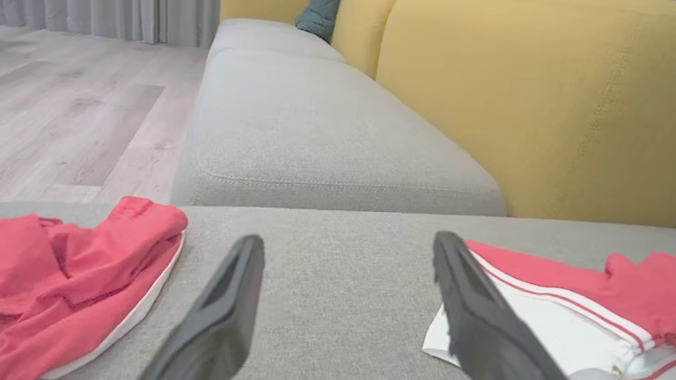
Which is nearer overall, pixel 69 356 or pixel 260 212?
pixel 69 356

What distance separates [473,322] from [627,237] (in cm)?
58.9

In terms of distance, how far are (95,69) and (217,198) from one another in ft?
7.232

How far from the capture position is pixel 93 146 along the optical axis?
4.780ft

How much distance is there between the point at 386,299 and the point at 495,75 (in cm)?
70.5

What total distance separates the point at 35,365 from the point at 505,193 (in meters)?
0.767

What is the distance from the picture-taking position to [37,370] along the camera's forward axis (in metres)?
0.221

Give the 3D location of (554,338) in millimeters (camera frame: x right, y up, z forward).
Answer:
(147, -100, 282)

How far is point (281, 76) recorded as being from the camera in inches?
44.18

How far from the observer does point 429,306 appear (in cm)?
33.8

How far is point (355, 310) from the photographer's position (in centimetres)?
32.2

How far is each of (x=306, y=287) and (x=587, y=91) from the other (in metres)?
0.570

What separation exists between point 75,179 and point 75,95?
892 millimetres

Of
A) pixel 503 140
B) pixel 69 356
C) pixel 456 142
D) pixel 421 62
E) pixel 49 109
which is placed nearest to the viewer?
pixel 69 356

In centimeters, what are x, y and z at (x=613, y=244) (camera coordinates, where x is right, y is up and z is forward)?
(34.0, -6.7, 51.5)

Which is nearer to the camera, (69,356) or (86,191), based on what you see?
(69,356)

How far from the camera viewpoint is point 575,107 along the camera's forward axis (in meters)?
0.676

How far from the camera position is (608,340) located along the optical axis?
281mm

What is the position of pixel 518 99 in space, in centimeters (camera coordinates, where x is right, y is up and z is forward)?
(34.0, 17.0, 80.8)

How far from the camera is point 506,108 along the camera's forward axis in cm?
84.2

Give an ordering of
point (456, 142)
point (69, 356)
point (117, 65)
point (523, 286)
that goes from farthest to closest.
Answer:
point (117, 65) → point (456, 142) → point (523, 286) → point (69, 356)

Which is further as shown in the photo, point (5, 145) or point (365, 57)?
point (365, 57)

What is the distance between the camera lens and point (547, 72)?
0.742 m
